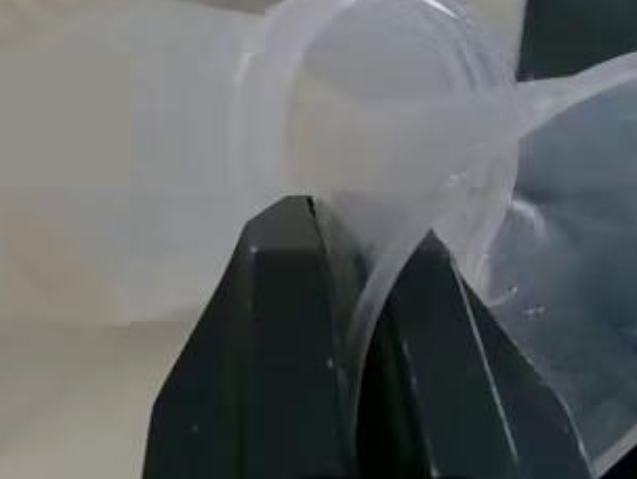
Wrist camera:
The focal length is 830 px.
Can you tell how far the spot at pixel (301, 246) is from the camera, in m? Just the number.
0.075

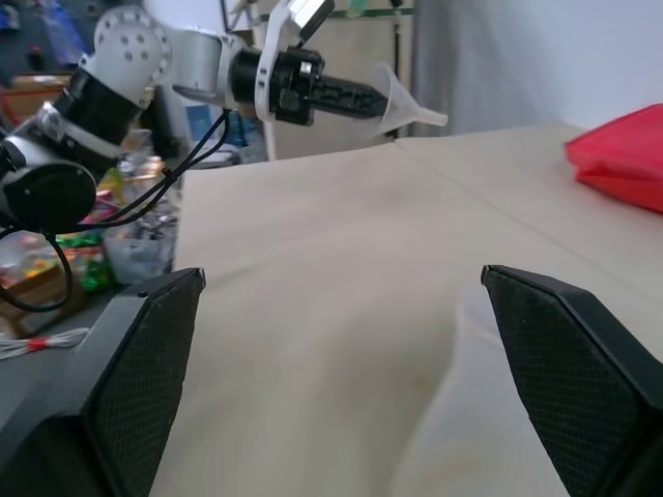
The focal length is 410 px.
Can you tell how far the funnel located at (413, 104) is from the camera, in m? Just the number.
0.344

